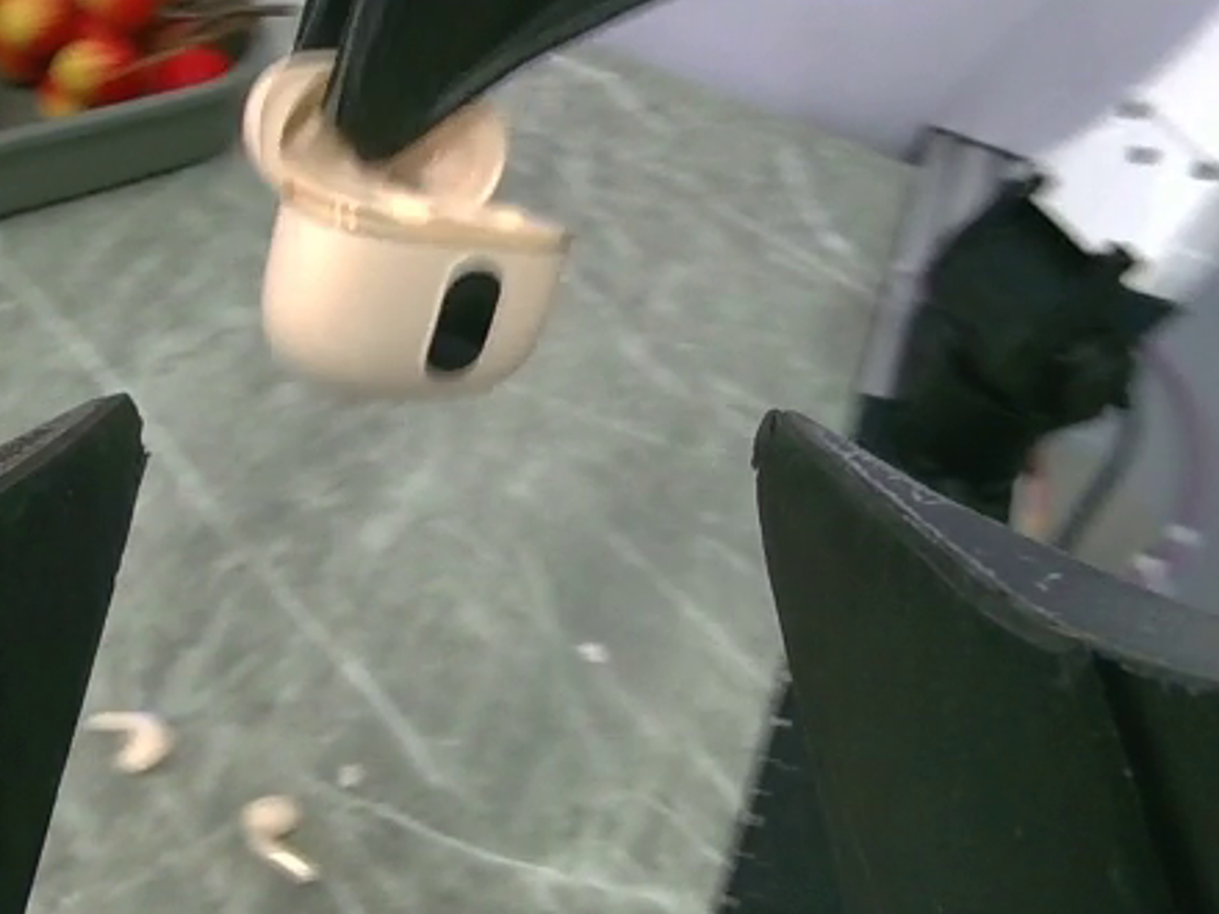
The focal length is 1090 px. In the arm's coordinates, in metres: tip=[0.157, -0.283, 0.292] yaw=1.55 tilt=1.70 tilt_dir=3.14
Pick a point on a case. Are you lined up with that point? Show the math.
Case: at (403, 261)
Spot straight below the gripper: below the image
Error right in the image: about -0.008 m
Error up in the image: about 0.021 m
Image right, in the arm's axes = (cos(yaw), sin(yaw)) = (cos(1.55), sin(1.55)) = (0.021, 1.000)
Image up, in the arm's axes = (-sin(yaw), cos(yaw)) = (-1.000, 0.021)
Move = error right * image right + error up * image up = -0.008 * (0.021, 1.000) + 0.021 * (-1.000, 0.021) = (-0.021, -0.008) m
Goal = tip + move = (0.157, -0.283) + (-0.021, -0.008) = (0.136, -0.291) m
Distance to move = sqrt((-0.021)^2 + (-0.008)^2) = 0.022 m
Lined up (within 0.02 m)? 0.022 >= 0.02, so no
